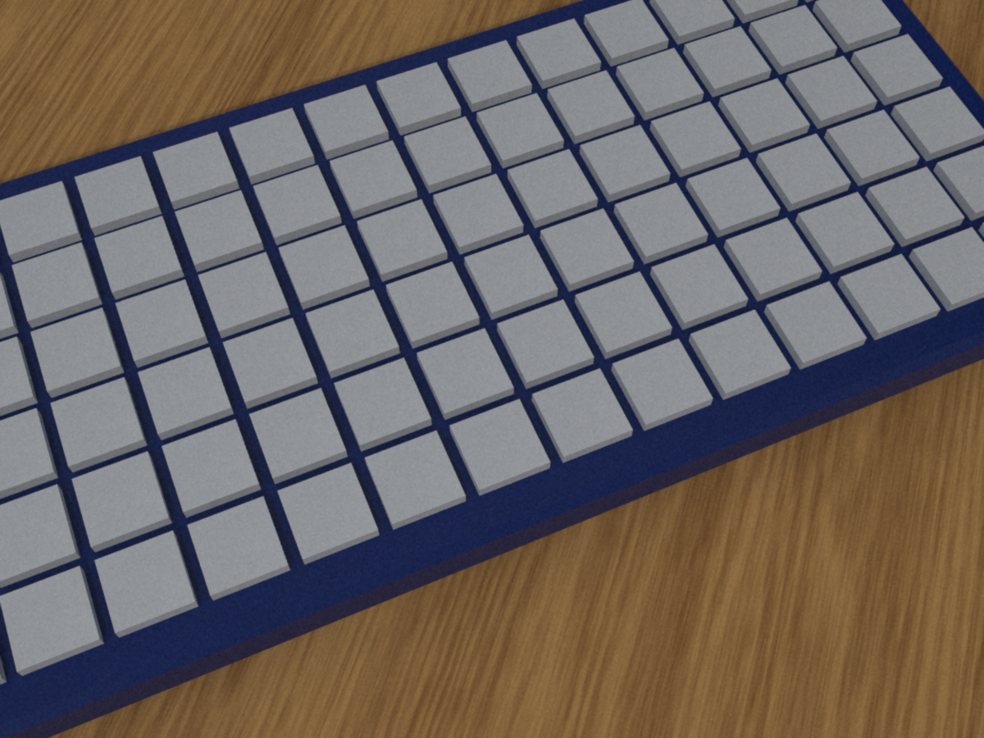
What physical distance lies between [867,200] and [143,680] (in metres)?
0.193

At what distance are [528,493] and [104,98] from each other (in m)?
0.162

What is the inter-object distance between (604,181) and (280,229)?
7.7cm

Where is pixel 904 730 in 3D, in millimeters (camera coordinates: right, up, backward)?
(82, -72, -240)

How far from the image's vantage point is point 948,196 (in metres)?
0.282

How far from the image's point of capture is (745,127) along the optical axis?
0.292 m

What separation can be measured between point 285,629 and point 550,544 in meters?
0.058

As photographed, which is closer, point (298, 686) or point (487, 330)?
point (298, 686)

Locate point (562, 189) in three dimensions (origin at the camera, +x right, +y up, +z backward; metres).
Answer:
(0.016, 0.042, -0.283)

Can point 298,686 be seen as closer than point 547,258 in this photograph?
Yes

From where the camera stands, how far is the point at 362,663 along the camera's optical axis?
246mm

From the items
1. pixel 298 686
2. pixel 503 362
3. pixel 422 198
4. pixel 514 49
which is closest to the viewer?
pixel 298 686

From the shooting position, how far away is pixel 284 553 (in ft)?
0.796

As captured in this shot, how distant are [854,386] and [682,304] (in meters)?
0.041

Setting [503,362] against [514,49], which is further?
[514,49]

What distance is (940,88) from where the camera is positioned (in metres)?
0.302

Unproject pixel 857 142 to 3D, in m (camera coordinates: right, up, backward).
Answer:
(0.088, 0.055, -0.290)

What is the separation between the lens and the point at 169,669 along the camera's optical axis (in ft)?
0.765

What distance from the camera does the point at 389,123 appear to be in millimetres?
296

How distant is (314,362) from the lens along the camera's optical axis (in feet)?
0.866

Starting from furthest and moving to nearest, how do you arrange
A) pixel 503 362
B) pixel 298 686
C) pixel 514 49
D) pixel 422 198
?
pixel 514 49 > pixel 422 198 > pixel 503 362 > pixel 298 686

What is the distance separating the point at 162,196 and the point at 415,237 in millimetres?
62

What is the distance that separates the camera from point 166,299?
0.268 metres
